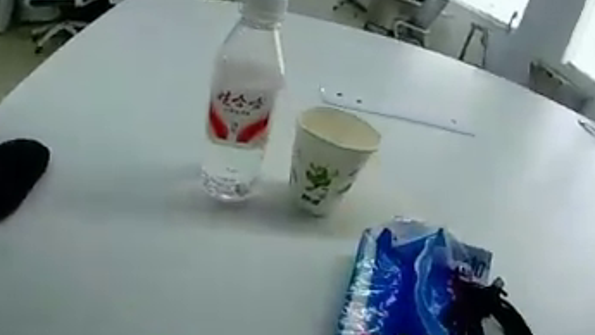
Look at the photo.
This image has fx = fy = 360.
**If someone at the camera is told to take the leftmost of the two, which do they pick, the black mouse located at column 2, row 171 or the white cap located at column 264, row 6?**
The black mouse.

**Which way would a fan aimed from the white cap located at column 264, row 6 at the black mouse push the air, right or left as seen by the camera?**
Left.

**In a top-to-bottom list of what's in the photo, would the black mouse be placed after the white cap located at column 264, row 6?**
Yes.

